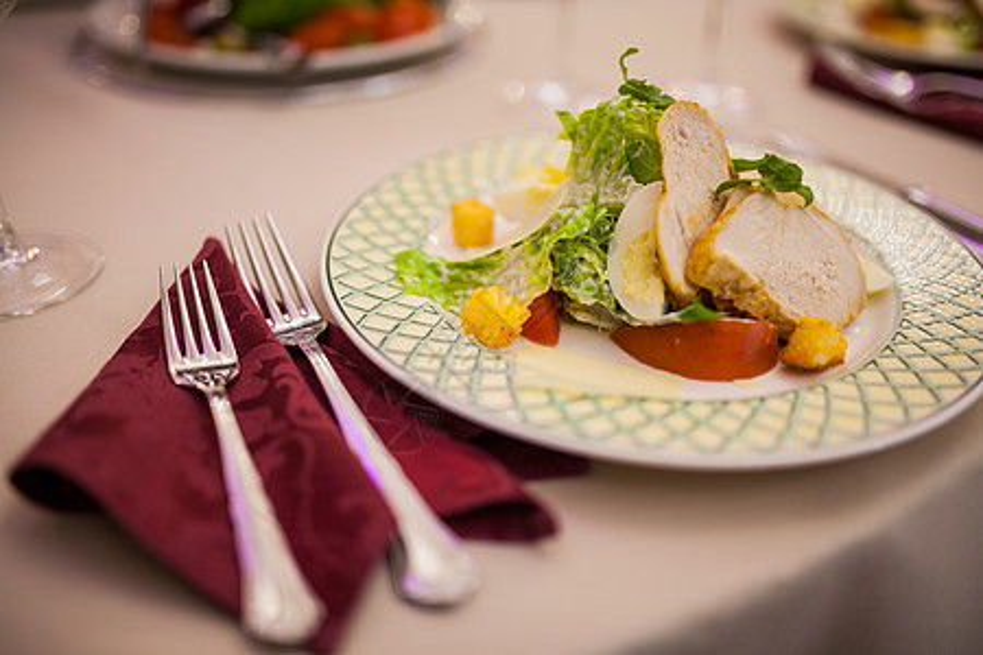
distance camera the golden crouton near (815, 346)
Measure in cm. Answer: 46.5 cm
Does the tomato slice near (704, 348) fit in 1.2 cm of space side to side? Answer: no
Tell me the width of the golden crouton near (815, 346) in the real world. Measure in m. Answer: 0.024 m
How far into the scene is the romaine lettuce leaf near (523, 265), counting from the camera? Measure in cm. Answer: 51.9 cm
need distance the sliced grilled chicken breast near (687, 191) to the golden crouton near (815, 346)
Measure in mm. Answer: 85 mm
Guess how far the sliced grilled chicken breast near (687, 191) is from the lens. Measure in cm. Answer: 50.1 cm
